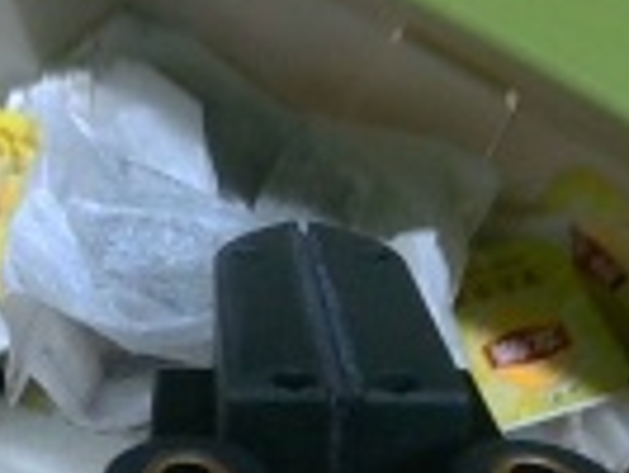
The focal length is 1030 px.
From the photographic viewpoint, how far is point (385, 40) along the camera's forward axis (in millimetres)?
186

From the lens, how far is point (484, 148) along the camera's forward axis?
0.193 meters

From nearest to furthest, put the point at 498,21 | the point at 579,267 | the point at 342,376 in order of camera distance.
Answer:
the point at 342,376 → the point at 498,21 → the point at 579,267

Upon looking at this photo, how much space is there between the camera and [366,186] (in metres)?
0.174

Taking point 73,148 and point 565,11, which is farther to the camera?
point 73,148

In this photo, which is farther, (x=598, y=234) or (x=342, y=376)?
(x=598, y=234)

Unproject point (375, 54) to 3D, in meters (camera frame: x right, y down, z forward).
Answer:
(0.010, -0.033, 0.188)

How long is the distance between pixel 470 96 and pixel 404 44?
1.5cm

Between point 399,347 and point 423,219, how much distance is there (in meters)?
0.076

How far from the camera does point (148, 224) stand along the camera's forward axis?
0.158m

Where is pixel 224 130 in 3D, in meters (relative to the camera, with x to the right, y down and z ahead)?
(-0.017, -0.019, 0.185)

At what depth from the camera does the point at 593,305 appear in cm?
17.8

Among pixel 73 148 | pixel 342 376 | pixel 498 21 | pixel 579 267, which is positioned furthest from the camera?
pixel 579 267

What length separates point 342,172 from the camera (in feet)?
0.579

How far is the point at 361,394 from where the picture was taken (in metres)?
0.083

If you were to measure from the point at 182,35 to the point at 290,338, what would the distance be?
0.116 m

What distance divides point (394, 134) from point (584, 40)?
76 millimetres

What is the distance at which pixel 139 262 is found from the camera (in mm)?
151

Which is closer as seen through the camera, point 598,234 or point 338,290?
point 338,290

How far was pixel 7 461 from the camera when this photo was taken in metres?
0.137

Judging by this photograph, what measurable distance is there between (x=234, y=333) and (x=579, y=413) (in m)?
0.094

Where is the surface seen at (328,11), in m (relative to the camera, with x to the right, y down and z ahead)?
(0.002, -0.040, 0.187)
